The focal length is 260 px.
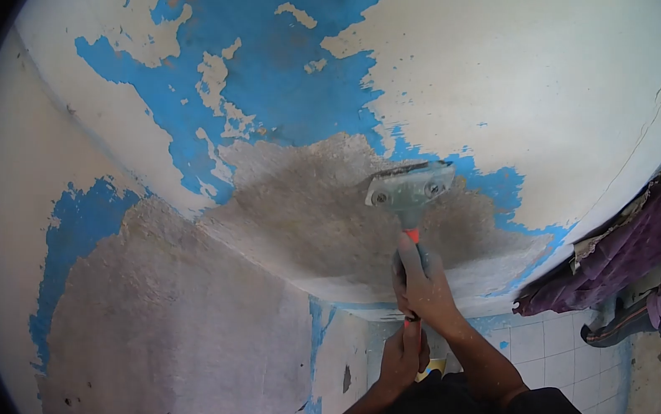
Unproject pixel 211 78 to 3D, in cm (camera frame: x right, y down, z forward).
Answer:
(-11.0, -11.4, 19.2)

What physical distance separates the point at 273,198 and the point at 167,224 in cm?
23.6

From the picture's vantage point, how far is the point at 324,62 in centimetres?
17.7

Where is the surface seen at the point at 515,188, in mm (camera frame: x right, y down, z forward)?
(242, -26, 276)

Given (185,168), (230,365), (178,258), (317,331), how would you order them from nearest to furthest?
(185,168) → (178,258) → (230,365) → (317,331)

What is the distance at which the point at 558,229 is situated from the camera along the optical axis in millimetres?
348

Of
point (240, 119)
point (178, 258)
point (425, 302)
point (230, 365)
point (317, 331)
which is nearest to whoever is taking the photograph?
point (240, 119)

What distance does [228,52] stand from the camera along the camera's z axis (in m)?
0.170

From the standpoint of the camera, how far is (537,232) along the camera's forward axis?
365 mm

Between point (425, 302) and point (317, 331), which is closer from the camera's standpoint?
point (425, 302)

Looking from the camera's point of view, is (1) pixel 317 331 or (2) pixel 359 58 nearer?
(2) pixel 359 58

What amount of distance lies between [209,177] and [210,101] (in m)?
0.144

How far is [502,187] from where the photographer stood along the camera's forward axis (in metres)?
0.279

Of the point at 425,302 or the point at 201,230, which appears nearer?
the point at 425,302

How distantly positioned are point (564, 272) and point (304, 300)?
0.979m

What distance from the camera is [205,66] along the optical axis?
181mm

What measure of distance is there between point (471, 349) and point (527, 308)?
715 mm

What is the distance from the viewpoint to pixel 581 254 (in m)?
0.354

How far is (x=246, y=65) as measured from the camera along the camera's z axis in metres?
0.182

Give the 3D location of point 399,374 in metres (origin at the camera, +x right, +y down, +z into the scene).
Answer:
(0.095, 0.244, 0.308)

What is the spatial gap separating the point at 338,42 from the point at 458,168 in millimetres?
189

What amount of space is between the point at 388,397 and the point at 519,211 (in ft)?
1.164

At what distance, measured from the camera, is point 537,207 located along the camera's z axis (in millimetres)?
300
